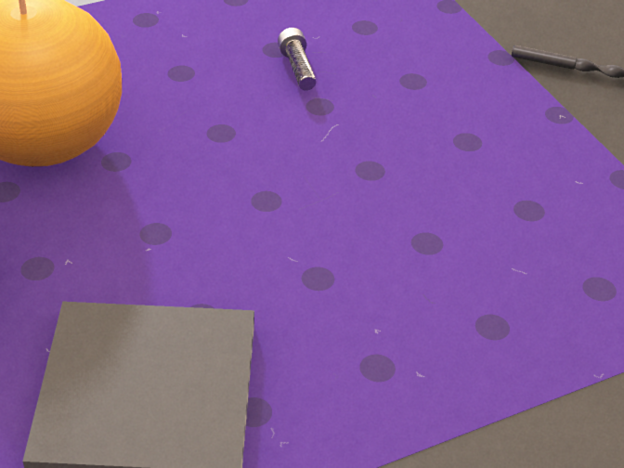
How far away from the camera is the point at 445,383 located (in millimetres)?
391

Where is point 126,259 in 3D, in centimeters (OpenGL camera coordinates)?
(-6.9, -1.0, -42.8)

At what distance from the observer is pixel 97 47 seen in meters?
0.436

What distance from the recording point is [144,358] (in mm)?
384

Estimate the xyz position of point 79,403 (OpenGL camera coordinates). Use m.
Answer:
(-0.075, -0.055, -0.369)

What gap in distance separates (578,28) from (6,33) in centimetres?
27.2

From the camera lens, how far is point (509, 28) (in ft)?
1.800

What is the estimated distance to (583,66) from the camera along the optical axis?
523 mm

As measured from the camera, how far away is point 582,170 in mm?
475

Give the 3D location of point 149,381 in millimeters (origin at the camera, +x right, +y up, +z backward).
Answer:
(-53, -48, -377)

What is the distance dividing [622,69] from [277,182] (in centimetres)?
17.1

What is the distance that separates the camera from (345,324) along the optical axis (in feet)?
1.341

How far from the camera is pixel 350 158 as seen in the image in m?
0.475

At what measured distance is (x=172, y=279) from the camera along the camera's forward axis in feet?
1.381

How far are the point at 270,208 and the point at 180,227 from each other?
36 mm
